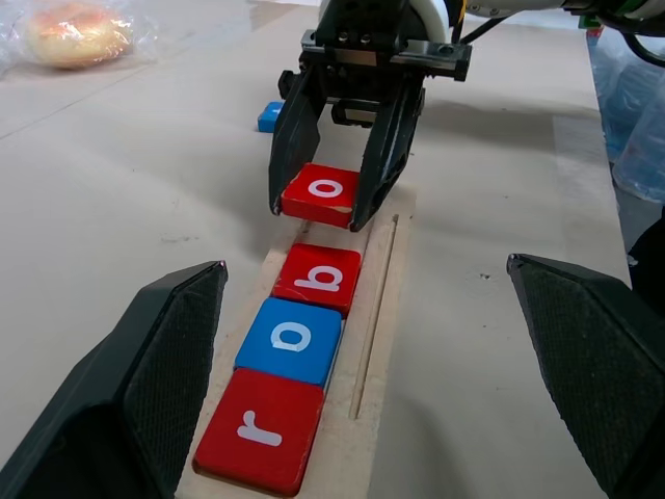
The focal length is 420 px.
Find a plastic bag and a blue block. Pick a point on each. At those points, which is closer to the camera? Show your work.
Plastic bag: pixel (56, 33), depth ≈ 31.7 cm
Blue block: pixel (292, 340), depth ≈ 12.7 cm
Comparison: 12.7 < 31.7
Closer: blue block
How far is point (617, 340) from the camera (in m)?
0.064
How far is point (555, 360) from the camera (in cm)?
8.1
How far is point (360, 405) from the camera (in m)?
0.117
